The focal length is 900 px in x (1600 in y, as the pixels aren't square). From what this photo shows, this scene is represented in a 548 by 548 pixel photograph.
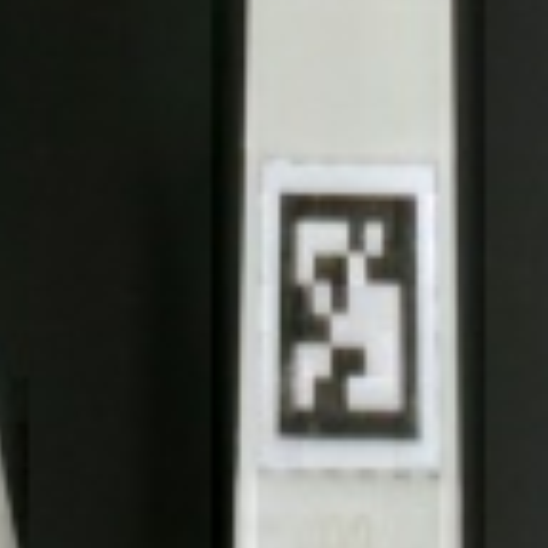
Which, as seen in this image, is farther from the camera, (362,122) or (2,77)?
(2,77)

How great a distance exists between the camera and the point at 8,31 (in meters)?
0.166

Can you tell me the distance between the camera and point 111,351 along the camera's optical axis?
0.157 m

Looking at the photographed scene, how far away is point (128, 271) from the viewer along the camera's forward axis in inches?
6.25

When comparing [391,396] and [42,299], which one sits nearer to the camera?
[391,396]

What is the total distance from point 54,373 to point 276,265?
5.0 cm

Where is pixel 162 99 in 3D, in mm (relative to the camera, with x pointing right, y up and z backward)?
(-20, 18, -163)

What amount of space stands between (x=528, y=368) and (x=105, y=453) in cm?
7.3

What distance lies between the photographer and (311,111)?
12.9 cm

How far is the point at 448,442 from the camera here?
12.1cm

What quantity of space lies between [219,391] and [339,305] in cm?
3.7

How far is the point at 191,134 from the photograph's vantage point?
162 millimetres

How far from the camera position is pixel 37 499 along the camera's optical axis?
153mm

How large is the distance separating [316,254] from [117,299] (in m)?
0.046

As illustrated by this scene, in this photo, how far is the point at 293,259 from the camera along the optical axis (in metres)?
0.126

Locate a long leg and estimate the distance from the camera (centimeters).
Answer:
(356, 288), 12.5 centimeters

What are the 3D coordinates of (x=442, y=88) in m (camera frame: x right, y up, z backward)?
(0.024, 0.015, -0.129)
